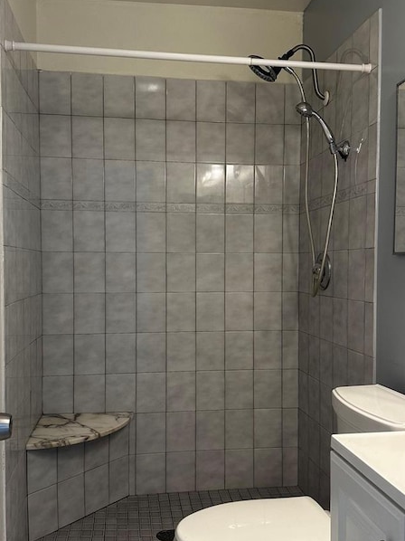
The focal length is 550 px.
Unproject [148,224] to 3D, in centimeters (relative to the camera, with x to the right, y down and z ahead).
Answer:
(-28, -23, 284)

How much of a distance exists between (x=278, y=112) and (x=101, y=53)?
1.21m

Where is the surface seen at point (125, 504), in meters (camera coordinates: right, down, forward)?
(-0.39, 1.17, 2.72)

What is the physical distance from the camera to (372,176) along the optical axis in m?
2.06

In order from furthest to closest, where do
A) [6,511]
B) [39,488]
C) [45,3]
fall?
[45,3] > [39,488] > [6,511]

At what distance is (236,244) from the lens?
2915mm

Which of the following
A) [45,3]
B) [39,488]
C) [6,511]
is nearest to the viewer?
[6,511]

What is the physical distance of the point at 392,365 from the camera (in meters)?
1.93

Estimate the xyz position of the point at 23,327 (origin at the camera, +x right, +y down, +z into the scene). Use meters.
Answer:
(-0.73, 0.24, 2.25)

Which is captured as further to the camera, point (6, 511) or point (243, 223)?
point (243, 223)

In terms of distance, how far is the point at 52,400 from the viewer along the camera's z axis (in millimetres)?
2778

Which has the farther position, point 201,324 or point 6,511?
point 201,324

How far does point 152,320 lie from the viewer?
2861 mm

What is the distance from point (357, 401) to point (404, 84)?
41.2 inches

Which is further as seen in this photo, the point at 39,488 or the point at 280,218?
the point at 280,218

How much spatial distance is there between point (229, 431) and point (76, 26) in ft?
7.36

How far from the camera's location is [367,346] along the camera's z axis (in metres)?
2.09

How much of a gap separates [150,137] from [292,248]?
3.10ft

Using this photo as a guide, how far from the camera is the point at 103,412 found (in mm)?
2823

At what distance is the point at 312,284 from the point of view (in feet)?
8.90

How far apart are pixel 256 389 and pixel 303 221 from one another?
3.05 feet

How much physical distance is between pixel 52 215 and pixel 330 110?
56.0 inches

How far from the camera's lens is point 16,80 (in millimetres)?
2179
